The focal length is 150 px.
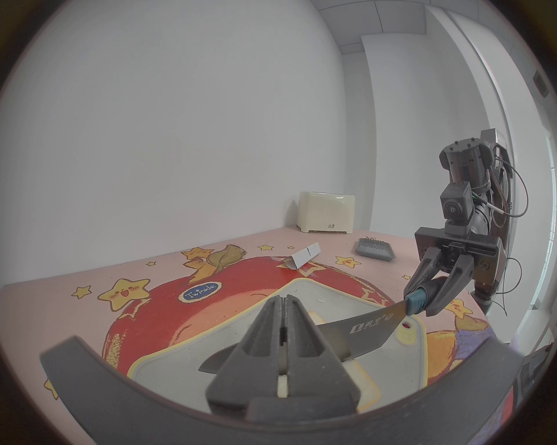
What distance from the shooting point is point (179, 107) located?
26.4 centimetres

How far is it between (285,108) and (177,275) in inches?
25.25

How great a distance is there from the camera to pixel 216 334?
0.09 m

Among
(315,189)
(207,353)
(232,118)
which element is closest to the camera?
(207,353)

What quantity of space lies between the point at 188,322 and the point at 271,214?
0.40 meters

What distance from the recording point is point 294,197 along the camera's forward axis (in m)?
0.56

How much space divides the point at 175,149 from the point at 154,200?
12.0cm

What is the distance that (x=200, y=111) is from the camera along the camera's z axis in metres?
0.30

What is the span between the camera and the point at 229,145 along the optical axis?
36.8cm

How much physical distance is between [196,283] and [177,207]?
0.688 feet

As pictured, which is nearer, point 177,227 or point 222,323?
point 222,323

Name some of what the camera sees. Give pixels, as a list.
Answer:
- small grey dish (376, 247)
- toaster (325, 212)

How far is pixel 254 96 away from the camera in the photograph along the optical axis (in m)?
0.41

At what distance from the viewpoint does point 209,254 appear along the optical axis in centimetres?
22.0

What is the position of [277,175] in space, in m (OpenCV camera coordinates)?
(-0.003, -0.155, 0.493)

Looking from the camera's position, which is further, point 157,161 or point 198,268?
point 157,161

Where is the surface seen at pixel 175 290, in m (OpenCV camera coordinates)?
(-0.108, 0.073, 0.131)

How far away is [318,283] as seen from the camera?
6.40 inches
